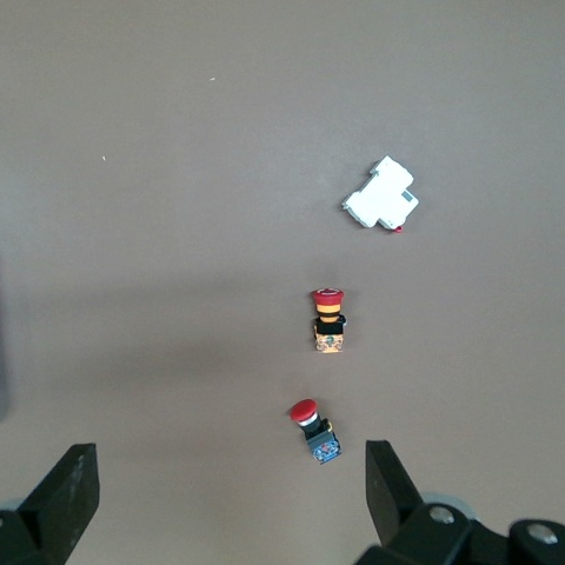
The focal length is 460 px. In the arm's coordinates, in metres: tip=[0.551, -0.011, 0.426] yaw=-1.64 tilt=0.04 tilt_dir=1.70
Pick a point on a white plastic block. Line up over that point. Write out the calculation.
White plastic block: pixel (383, 200)
Going straight down, the gripper lands at: (264, 289)
Error right in the picture ≈ 0.144 m
Error up in the picture ≈ 0.110 m
Picture right, in the arm's axes = (cos(yaw), sin(yaw)) = (cos(-1.64), sin(-1.64)) = (-0.069, -0.998)
Picture up, in the arm's axes = (-sin(yaw), cos(yaw)) = (0.998, -0.069)
Move = error right · picture right + error up · picture up = 0.144 · (-0.069, -0.998) + 0.110 · (0.998, -0.069) = (0.100, -0.151) m
Target = tip + move = (0.551, -0.011) + (0.100, -0.151) = (0.651, -0.162) m
Length of the move = √(0.100² + (-0.151)²) = 0.181 m
Lined up before the move (within 0.02 m)? 0.181 ≥ 0.02, so no
